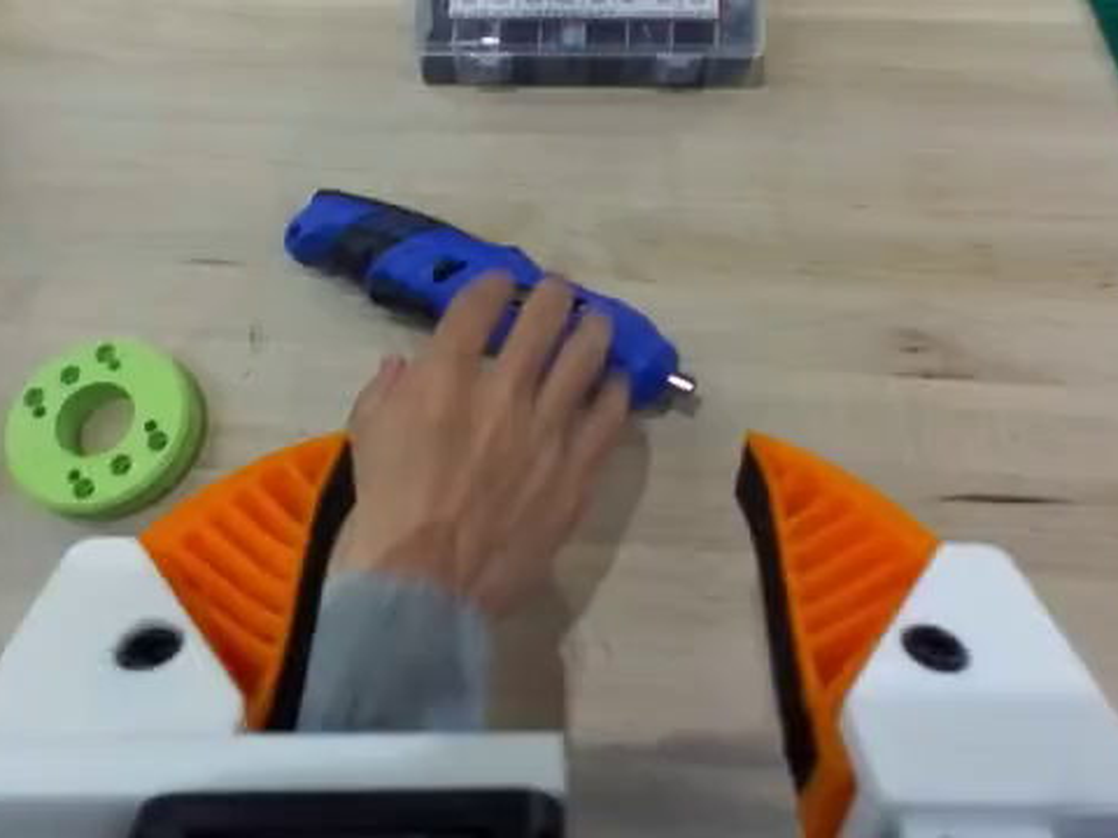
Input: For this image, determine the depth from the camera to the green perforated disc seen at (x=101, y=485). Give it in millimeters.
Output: 391
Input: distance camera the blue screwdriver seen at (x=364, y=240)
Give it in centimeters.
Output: 39.3
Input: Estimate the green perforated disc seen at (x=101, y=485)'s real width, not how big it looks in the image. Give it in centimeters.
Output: 8.9
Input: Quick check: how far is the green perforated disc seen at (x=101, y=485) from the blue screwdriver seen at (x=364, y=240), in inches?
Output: 6.5
